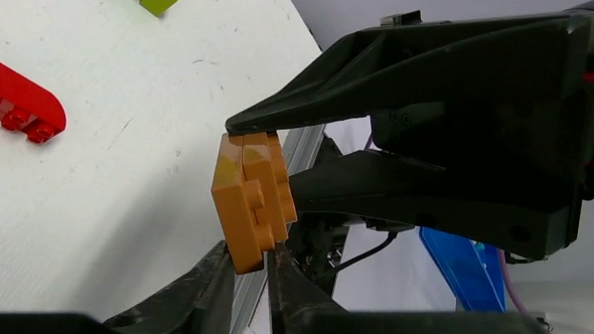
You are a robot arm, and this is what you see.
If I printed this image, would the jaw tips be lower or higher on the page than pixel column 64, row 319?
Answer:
Higher
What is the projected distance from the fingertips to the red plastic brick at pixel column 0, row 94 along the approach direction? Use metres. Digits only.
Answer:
0.106
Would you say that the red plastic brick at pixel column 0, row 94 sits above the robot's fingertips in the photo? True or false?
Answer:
True
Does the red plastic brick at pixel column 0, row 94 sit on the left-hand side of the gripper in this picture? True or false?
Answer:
True
